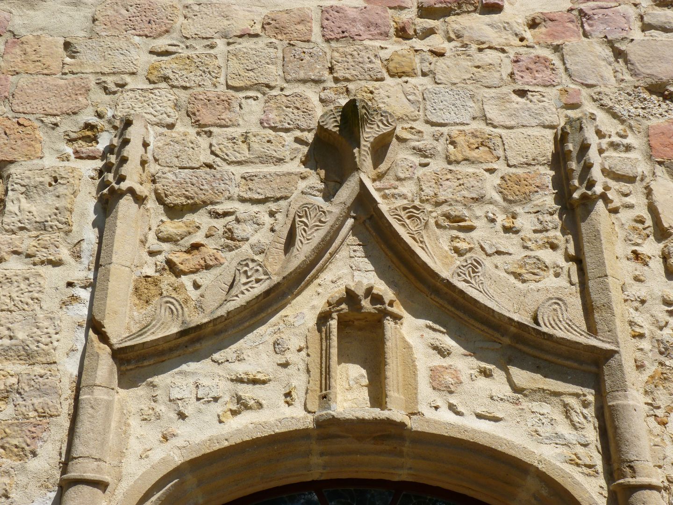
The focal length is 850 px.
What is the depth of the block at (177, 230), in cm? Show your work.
Opposite edges: (155, 230), (199, 229)
Actual size ~ 23.6 cm
Apparent size = sqrt((199 - 155)**2 + (230 - 229)**2) = 44 px
Distance = focal length * actual size / apparent size = 850 * 23.6 / 44 = 455.9 cm
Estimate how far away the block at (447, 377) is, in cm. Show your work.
Opposite edges: (429, 380), (462, 380)
Actual size ~ 16.1 cm
Apparent size = 462 - 429 = 33 px
Distance = focal length * actual size / apparent size = 850 * 16.1 / 33 = 414.7 cm
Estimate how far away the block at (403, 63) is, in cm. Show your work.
Opposite edges: (386, 65), (416, 64)
Actual size ~ 18.2 cm
Apparent size = sqrt((416 - 386)**2 + (65 - 64)**2) = 30 px
Distance = focal length * actual size / apparent size = 850 * 18.2 / 30 = 515.7 cm
